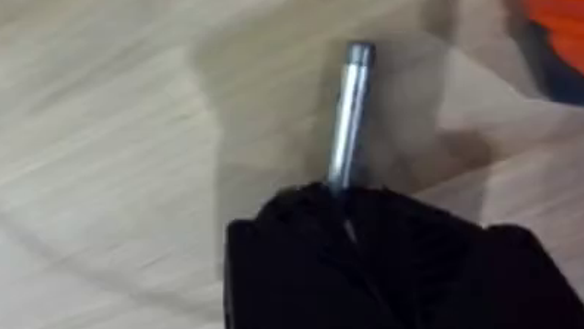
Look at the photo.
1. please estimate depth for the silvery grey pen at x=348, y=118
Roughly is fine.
Roughly 21 cm from the viewpoint.
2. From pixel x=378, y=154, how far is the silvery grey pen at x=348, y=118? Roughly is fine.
~2 cm
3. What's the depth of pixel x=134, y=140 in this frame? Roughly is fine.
Estimated at 21 cm.
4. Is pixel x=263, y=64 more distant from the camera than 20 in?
No.
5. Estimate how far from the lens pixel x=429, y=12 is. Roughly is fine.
I'd estimate 20 cm.
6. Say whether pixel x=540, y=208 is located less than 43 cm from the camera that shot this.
Yes.
